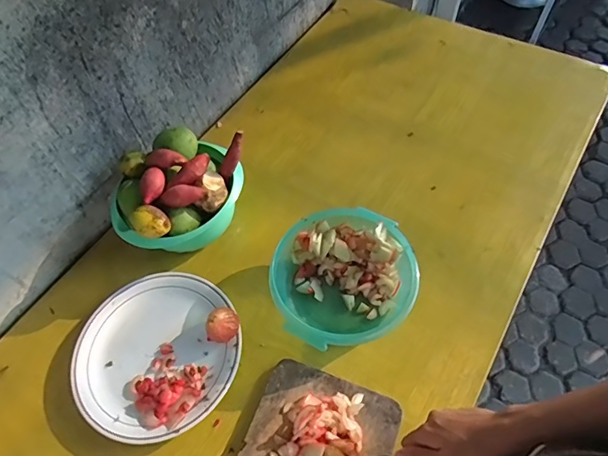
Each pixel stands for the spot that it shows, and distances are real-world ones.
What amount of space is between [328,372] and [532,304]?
3.584 feet

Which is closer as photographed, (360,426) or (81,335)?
(360,426)

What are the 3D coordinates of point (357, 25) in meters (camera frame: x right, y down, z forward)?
(0.115, -0.434, 0.955)

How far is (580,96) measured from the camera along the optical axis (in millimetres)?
816

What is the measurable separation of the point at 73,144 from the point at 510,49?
807 mm

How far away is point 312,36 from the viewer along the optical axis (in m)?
0.952

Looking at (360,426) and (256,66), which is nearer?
(360,426)

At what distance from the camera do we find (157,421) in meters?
0.551

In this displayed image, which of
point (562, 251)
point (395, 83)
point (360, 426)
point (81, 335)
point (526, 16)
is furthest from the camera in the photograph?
point (526, 16)

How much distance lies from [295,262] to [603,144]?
65.01 inches

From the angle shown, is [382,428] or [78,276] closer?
[382,428]

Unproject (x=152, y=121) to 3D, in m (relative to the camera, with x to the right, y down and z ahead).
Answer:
(-0.244, -0.172, 0.720)

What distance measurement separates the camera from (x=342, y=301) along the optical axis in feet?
2.083

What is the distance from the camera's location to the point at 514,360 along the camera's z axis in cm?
134.0

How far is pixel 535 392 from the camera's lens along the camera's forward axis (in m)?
1.290

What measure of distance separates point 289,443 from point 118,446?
215 millimetres

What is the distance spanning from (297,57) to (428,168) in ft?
1.207

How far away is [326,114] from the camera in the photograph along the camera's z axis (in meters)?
0.828

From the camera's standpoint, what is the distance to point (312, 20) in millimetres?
1008

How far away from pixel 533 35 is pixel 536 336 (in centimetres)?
146.9

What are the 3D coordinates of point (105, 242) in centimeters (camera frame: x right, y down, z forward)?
(-32.8, 2.3, 73.6)

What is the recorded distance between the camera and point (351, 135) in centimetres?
79.6

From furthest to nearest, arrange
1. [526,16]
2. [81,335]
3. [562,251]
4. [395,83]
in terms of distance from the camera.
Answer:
[526,16]
[562,251]
[395,83]
[81,335]
